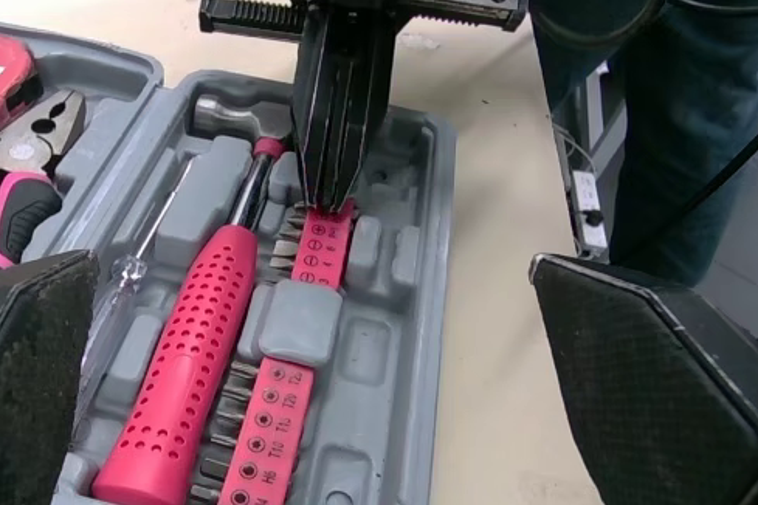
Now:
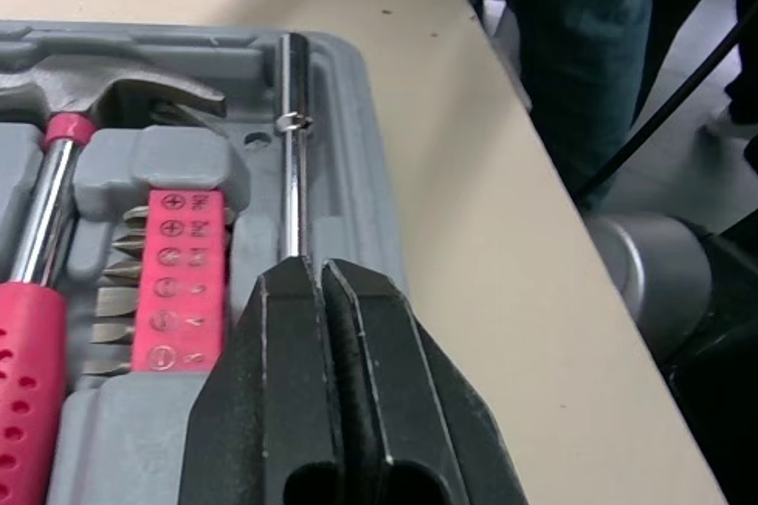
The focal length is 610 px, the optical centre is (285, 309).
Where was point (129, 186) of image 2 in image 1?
[299, 188]
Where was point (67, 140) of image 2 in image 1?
[267, 154]
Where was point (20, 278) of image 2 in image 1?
[236, 224]
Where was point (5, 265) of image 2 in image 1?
[228, 216]
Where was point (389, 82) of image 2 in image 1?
[473, 153]
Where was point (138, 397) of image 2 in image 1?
[295, 291]
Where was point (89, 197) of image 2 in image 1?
[275, 189]
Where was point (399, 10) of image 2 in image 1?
[495, 101]
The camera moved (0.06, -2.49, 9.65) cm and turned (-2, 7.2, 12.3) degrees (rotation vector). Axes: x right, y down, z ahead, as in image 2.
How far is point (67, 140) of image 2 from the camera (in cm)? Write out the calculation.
Same point in image 1: (267, 154)
Lens distortion: small
Without the rotation = (267, 154) rotated by (2, -7.2, -12.3) degrees = (154, 145)
Shift in x = 154 - 67 = 87 px
Pixels from centre = 154 - 285 = -131 px
Depth = (focal length * move right - pixels from centre * move ahead) / shift = (610 * 0.06 - (-131) * 9.65) / 87 = (36.6 - (-1264.15)) / 87 = 1300.75 / 87 = 15.0 cm
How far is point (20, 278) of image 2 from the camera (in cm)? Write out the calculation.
Same point in image 1: (236, 224)
Lens distortion: small
Without the rotation = (236, 224) rotated by (2, -7.2, -12.3) degrees = (138, 221)
Shift in x = 138 - 20 = 118 px
Pixels from centre = 138 - 285 = -147 px
Depth = (focal length * move right - pixels from centre * move ahead) / shift = (610 * 0.06 - (-147) * 9.65) / 118 = (36.6 - (-1418.55)) / 118 = 1455.15 / 118 = 12.3 cm
